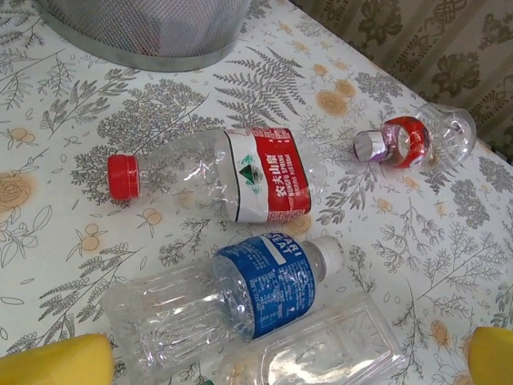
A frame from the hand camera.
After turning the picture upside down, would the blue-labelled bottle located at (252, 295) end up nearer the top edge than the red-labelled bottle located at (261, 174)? Yes
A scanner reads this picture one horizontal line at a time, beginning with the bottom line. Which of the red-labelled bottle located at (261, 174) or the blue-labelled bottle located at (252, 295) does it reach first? The blue-labelled bottle
